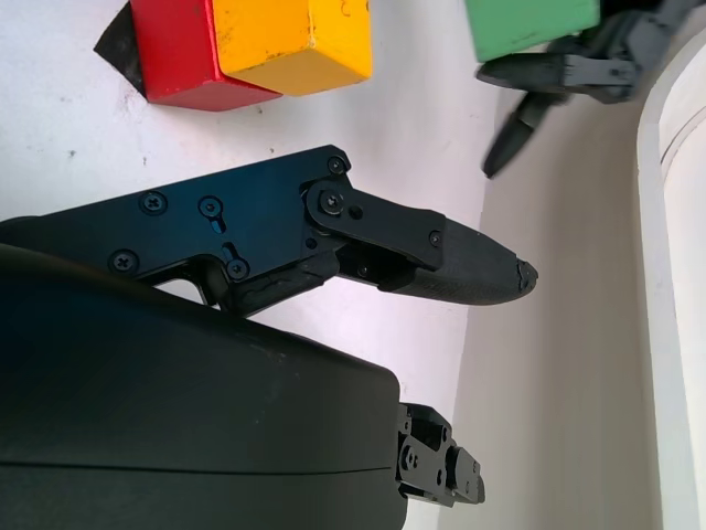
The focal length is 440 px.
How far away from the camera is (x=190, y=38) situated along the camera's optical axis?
0.179m

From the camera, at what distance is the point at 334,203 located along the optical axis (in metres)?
0.091

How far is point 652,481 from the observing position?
0.532 metres

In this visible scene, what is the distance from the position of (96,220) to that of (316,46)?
0.387 feet

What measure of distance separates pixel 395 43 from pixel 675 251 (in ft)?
2.244

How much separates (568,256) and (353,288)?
2.044ft

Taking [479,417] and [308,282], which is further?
[479,417]

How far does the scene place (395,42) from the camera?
0.452m

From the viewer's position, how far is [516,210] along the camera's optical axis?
939mm

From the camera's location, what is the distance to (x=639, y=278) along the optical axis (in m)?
0.649

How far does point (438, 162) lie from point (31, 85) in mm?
485

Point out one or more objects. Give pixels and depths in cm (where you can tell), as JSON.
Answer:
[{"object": "red block", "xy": [182, 54], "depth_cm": 18.2}, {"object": "green block", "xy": [530, 23]}, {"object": "yellow block", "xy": [292, 43], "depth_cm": 15.9}]

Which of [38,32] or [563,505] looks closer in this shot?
[38,32]

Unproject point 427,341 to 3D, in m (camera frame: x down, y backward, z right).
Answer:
(0.096, -0.548, 0.082)

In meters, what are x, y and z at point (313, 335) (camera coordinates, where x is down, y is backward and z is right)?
(0.052, -0.324, -0.036)

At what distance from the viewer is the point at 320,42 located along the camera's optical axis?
15.9 centimetres

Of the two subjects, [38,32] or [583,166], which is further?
[583,166]

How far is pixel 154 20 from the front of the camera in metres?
0.185
